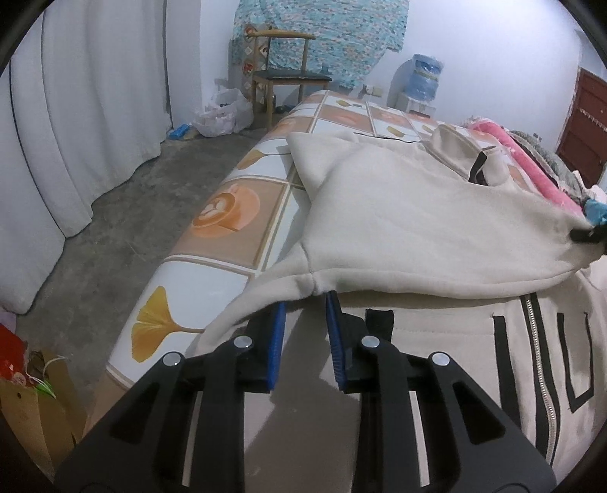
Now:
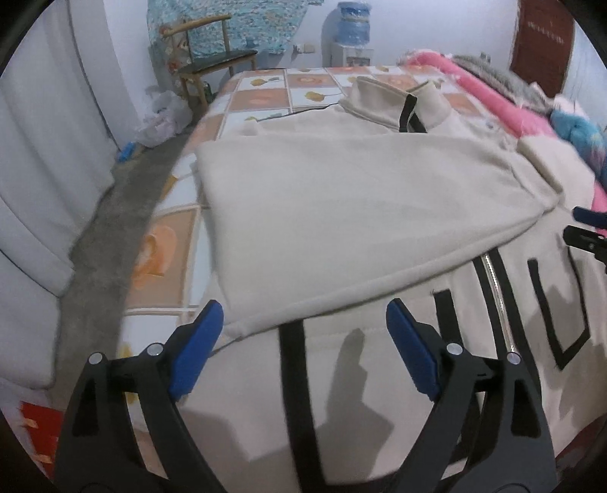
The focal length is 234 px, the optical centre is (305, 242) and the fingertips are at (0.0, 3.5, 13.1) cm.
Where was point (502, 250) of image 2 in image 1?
[539, 298]
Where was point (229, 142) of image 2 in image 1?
[325, 139]
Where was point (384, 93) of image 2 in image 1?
[462, 145]
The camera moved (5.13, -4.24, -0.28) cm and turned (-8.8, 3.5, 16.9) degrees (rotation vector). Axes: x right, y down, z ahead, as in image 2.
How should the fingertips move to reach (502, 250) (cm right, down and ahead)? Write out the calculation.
In image 1: (539, 298)
Lens distortion: too large to triangulate
Estimated depth ≈ 15.7 cm
Right of the camera ≈ 18.0 cm
Down from the camera ≈ 0.8 cm
From the fingertips = (right, down, depth) − fingertips = (18.0, 0.8, 15.7) − (0.0, 3.5, 13.1) = (18.0, -2.7, 2.6) cm
Between the fingers? no
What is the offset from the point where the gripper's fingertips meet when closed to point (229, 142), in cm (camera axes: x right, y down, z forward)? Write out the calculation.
In image 1: (325, 139)
Lens distortion: significant, but it mostly cancels in the depth
Corrected for the turn = (325, 139) rotated by (8.8, -3.5, -16.9) degrees = (273, 94)
Disparity in y = 94 − 142 = -48 px
Pixels from centre = 94 − 242 = -148 px
Depth = (focal length × move down − pixels from centre × move ahead) / disparity = (234 × (-4.24) − (-148) × (-0.28)) / (-48) = (-992.16 − 41.44) / (-48) = -1033.6 / (-48) = 21.5 cm
Right of the camera ≈ -7.8 cm
Down from the camera ≈ -10.3 cm
From the fingertips = (right, down, depth) − fingertips = (-7.8, -10.3, 21.5) − (0.0, 3.5, 13.1) = (-7.8, -13.8, 8.4) cm
Between the fingers? no
